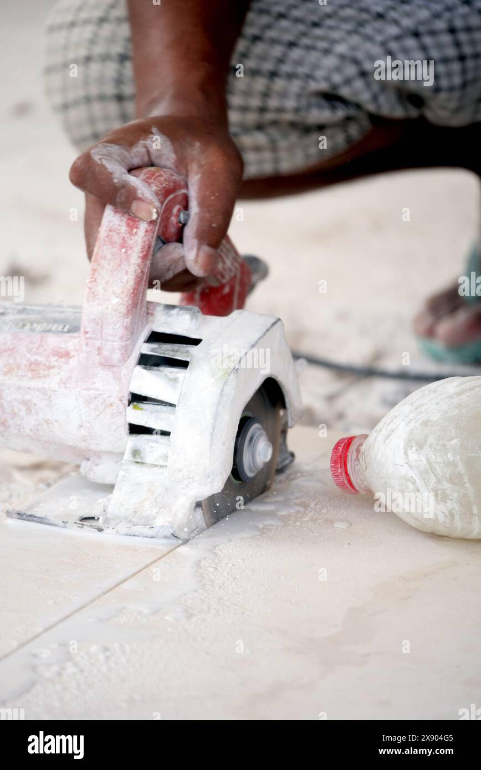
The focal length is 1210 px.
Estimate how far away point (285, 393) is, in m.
0.701
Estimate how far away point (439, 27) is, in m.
0.906
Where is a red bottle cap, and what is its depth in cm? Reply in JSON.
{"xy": [342, 465], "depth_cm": 67.4}
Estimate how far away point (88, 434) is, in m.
0.666
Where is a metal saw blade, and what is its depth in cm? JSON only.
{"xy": [264, 476], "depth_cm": 70.8}
